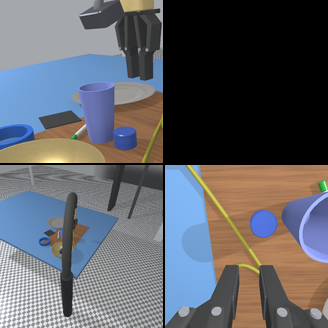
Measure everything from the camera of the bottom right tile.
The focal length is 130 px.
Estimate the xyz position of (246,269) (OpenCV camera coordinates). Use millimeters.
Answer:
(0, 44, 238)

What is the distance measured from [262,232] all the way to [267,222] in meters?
0.02

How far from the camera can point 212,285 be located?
254 mm

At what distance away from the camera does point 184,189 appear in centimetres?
19.1

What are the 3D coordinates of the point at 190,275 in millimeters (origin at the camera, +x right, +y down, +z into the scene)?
(-110, 56, 246)

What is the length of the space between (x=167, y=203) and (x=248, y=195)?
0.13 metres

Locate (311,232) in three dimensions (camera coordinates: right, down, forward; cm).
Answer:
(9.1, -2.0, 17.6)

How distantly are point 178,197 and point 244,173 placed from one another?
0.11 metres

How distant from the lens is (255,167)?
17.8 cm

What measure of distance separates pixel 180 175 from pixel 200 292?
214mm

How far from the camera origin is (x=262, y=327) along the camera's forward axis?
29.3cm

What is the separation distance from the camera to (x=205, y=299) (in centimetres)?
26.8

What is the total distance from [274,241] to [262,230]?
0.149 feet

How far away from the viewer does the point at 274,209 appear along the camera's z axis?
19.8 centimetres

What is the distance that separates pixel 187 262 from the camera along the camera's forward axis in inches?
9.29

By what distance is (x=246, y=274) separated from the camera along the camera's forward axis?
242mm

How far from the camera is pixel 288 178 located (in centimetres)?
18.3
